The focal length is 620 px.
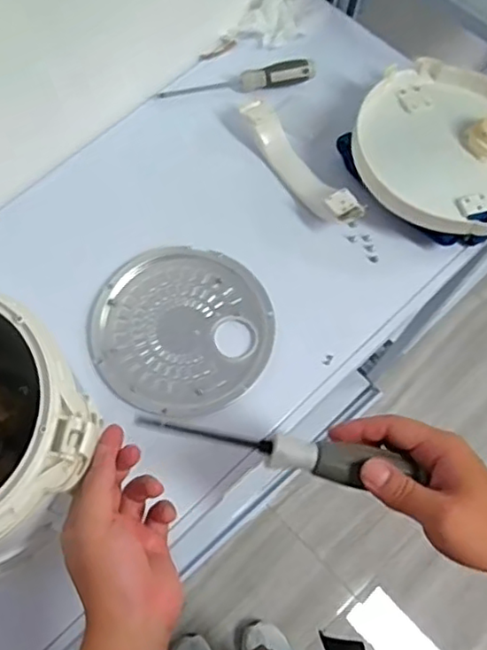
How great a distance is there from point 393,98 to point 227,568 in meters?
1.14

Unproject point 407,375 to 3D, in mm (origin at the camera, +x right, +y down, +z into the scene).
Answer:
(434, 140, 1723)

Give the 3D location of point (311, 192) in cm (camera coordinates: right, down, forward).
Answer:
(7.3, -14.7, 71.9)

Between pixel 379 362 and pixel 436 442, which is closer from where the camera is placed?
pixel 436 442

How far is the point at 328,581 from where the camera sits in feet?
4.86

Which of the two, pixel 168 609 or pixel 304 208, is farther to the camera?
pixel 304 208

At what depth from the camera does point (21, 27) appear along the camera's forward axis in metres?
0.79

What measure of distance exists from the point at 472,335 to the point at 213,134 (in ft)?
4.03

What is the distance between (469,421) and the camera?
5.643 ft

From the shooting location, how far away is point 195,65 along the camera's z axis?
83.9cm

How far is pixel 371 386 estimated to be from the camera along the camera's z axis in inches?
61.36

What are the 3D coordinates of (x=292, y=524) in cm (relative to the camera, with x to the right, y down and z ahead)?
(11.6, 48.4, 150.0)

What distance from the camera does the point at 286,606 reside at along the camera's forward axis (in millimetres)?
1471

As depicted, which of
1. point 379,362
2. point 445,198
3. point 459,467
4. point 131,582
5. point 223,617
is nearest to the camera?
point 131,582

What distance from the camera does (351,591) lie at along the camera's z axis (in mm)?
1473

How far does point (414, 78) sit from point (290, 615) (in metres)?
1.21

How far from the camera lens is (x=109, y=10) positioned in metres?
0.80

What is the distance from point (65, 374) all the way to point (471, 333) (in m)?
1.53

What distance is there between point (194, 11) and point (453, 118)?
34.6 cm

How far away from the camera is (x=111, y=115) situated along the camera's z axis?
84.4 centimetres

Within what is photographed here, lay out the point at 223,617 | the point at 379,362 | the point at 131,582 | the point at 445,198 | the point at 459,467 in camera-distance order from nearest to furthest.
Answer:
the point at 131,582 < the point at 459,467 < the point at 445,198 < the point at 223,617 < the point at 379,362

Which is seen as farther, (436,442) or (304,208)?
(304,208)

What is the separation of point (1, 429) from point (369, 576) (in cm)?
119.2
